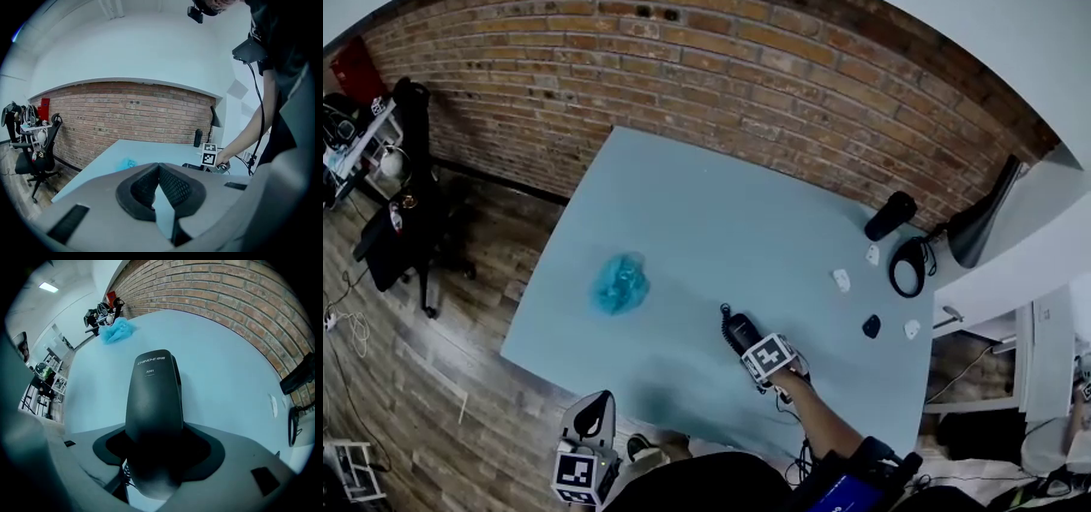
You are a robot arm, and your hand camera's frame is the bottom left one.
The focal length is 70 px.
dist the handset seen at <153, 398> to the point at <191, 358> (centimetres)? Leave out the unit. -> 13.1
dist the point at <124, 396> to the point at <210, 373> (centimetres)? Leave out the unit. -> 17.5
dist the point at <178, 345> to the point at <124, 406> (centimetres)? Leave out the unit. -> 19.6
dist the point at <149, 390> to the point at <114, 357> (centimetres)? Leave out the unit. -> 17.8
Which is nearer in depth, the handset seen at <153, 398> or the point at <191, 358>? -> handset seen at <153, 398>
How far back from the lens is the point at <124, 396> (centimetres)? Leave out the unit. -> 13.1
